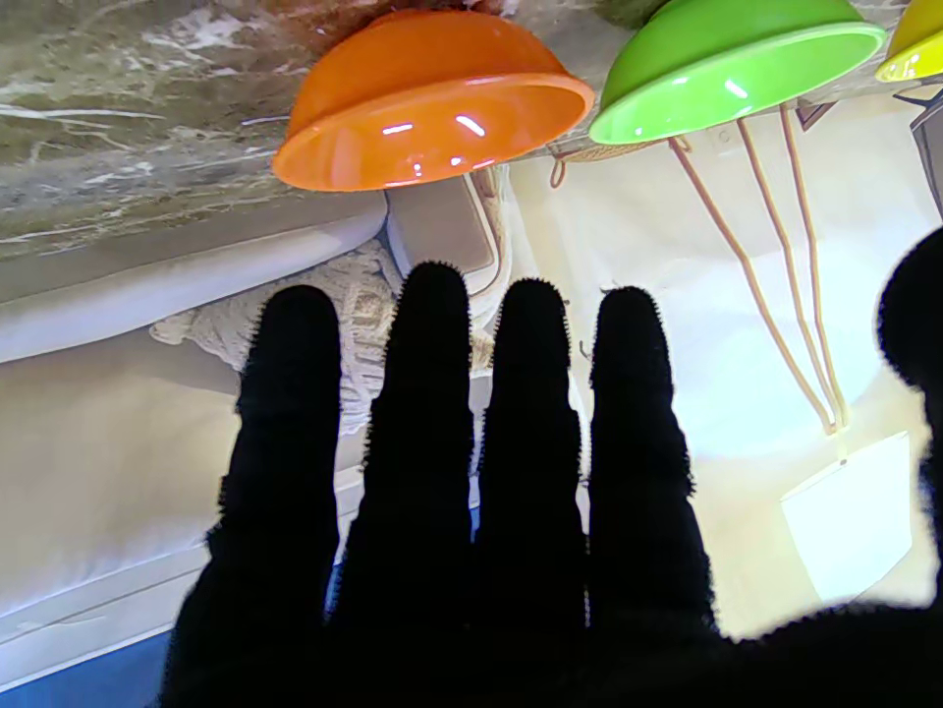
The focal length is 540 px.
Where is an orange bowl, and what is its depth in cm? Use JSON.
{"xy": [442, 91], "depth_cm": 18.7}
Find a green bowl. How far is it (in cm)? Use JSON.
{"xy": [722, 57], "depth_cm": 23.0}
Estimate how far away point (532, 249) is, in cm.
59.3
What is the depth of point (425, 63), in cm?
18.9
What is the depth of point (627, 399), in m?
0.110
